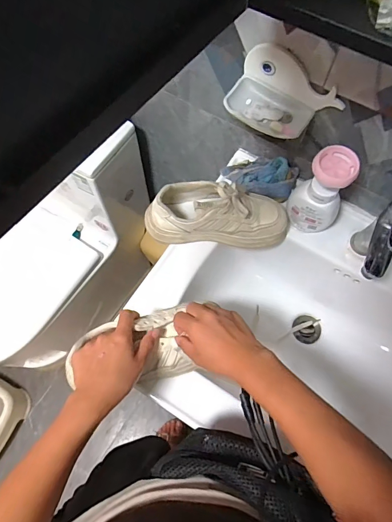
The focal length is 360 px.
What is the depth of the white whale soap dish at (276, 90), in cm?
52.5
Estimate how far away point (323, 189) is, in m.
0.56
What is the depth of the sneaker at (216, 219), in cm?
61.7
